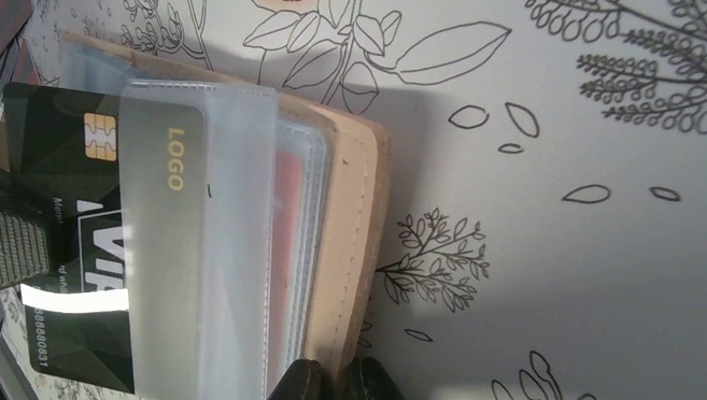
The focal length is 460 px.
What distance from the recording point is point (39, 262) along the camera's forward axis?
0.117 metres

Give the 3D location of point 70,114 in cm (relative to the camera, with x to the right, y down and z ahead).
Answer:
(-7.0, -2.1, 11.2)

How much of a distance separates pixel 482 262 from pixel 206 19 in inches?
3.62

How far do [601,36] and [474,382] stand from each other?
5.7cm

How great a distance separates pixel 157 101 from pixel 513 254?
0.274 ft

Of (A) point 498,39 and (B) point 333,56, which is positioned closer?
(A) point 498,39

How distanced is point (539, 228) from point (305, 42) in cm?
6.0

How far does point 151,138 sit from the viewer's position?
10.7 cm

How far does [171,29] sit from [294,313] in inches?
3.51

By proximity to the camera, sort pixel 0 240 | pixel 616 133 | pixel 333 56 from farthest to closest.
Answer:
pixel 0 240, pixel 333 56, pixel 616 133

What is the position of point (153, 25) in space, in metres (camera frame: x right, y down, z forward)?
(-0.059, -0.052, 0.136)

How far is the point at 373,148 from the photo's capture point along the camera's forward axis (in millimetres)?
82

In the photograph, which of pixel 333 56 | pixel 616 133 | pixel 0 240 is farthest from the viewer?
pixel 0 240

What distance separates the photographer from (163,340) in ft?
0.383

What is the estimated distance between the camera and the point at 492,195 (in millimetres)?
74

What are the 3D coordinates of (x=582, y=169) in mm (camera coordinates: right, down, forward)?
(32, -4, 66)

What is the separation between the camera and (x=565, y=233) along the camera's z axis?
0.068 m

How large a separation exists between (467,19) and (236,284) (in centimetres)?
6.9

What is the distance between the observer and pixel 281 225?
0.091 m

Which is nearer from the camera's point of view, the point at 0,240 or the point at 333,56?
the point at 333,56

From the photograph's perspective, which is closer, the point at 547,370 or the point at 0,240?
the point at 547,370

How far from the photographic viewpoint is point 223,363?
0.349 feet

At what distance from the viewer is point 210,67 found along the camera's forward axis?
0.392 ft
